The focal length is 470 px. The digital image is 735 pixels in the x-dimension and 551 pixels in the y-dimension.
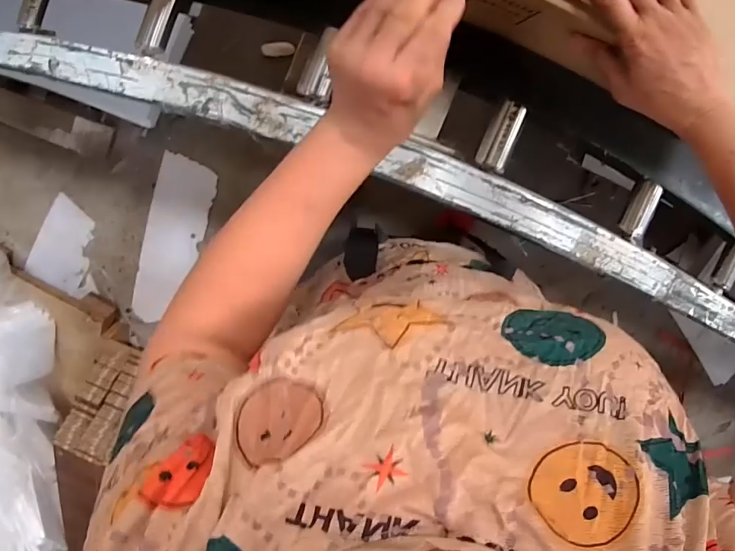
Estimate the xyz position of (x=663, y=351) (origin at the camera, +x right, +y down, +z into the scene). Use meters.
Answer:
(1.121, 0.281, 1.505)

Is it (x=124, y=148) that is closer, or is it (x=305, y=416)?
(x=305, y=416)

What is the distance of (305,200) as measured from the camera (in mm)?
323

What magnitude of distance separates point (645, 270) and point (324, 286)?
393 mm

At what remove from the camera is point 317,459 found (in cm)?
17.4

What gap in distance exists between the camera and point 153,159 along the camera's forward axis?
121.3cm

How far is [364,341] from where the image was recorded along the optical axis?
0.219 meters

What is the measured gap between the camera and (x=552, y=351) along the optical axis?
0.211 metres

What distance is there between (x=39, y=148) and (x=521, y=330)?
1.556 meters

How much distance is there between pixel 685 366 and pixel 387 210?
135.7cm

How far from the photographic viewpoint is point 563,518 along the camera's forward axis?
0.150 m

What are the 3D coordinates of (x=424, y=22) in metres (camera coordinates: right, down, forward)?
(0.034, -0.154, 0.254)

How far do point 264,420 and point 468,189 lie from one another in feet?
1.174

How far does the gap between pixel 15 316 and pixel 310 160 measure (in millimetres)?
1399

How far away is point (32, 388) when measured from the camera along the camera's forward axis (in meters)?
1.260

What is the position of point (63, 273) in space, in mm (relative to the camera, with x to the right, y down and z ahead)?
(-1045, -16, 1364)

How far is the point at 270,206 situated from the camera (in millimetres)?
315

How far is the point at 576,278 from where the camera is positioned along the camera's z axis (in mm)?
1385

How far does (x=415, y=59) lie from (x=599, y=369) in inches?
7.87
